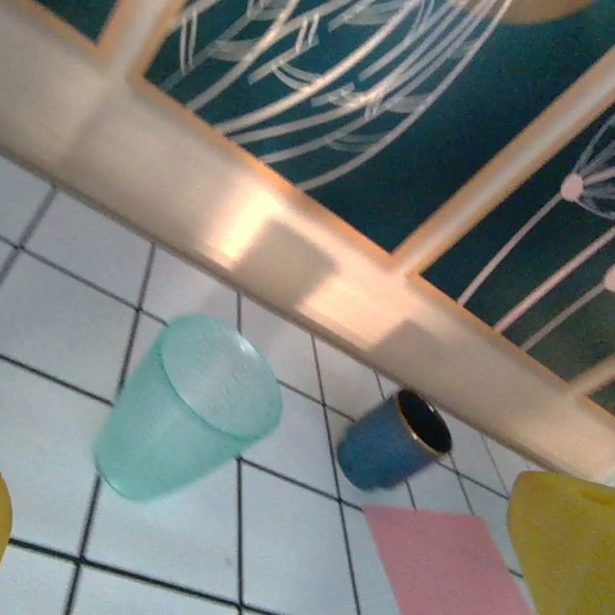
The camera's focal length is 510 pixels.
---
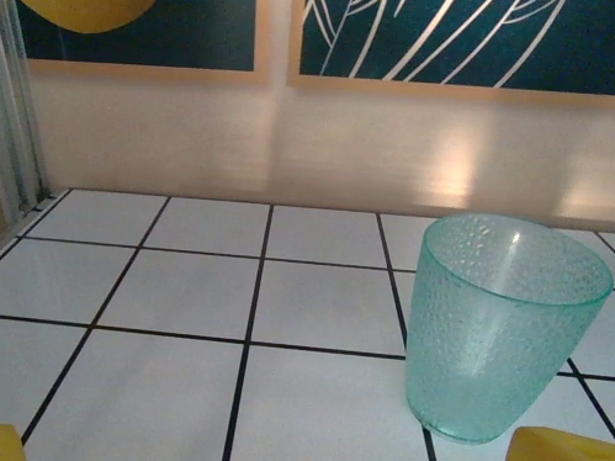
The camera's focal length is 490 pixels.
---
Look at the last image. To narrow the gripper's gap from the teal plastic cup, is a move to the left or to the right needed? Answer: Right.
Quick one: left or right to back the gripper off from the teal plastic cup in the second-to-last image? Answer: Right.
